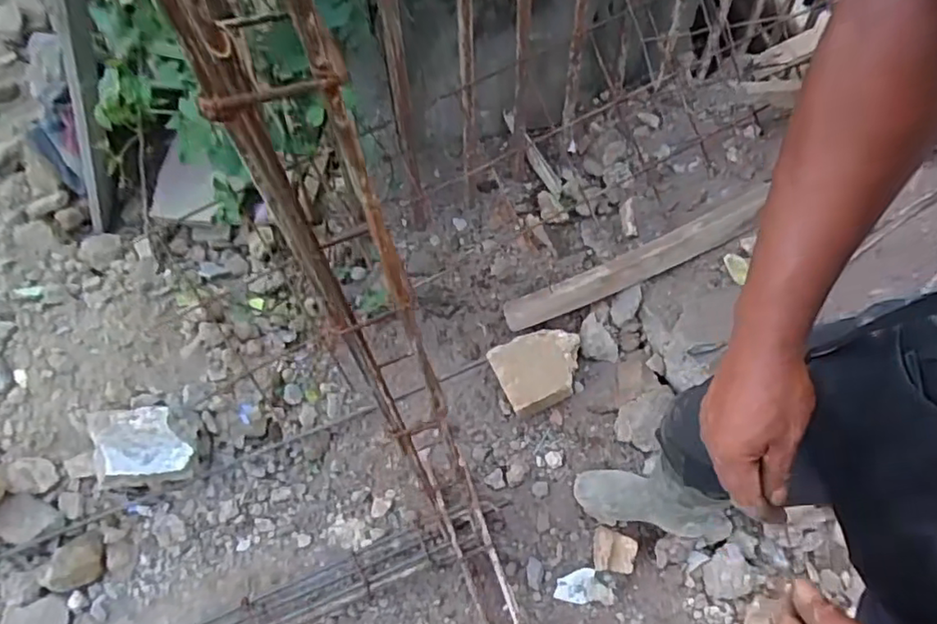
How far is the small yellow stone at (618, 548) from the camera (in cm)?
120.5
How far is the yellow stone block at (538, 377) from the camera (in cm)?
133.9
